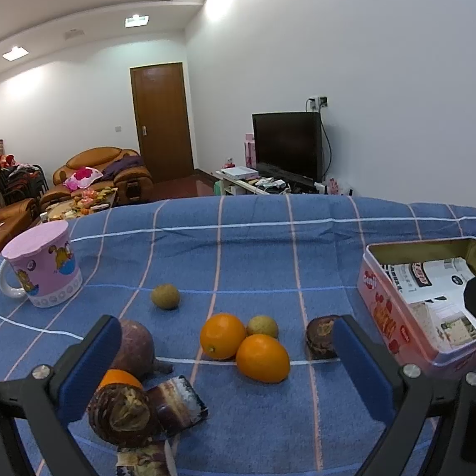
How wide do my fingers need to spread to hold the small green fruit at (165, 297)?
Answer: 0.030m
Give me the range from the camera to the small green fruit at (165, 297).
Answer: 0.244m
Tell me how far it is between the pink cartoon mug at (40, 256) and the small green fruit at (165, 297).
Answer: 0.156m
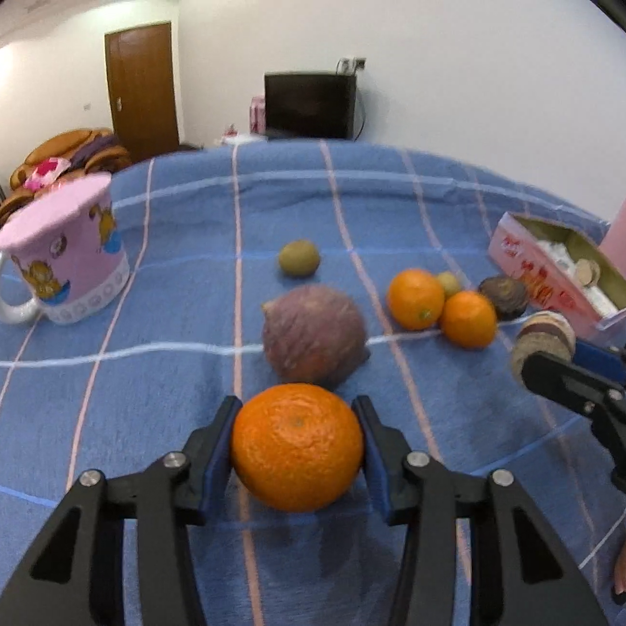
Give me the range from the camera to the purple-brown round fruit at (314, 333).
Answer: 0.117m
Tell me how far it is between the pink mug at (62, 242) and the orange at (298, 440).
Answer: 0.178m
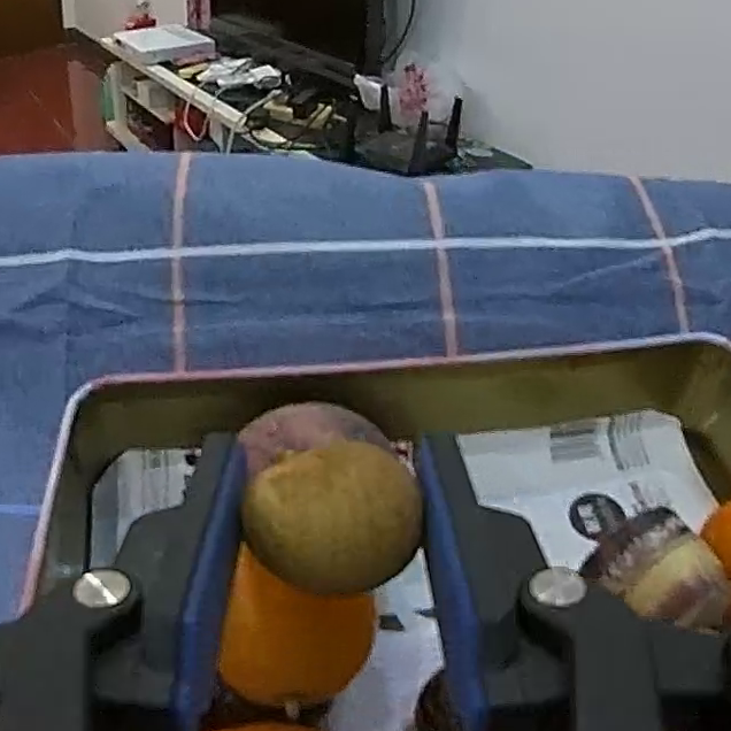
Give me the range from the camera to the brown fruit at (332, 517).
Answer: 0.101m
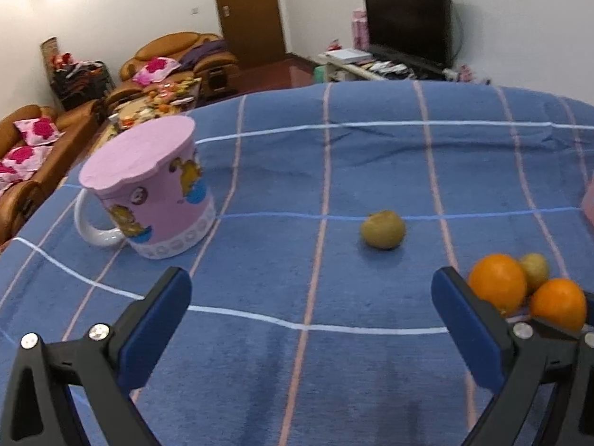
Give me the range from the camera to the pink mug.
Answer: 0.160m
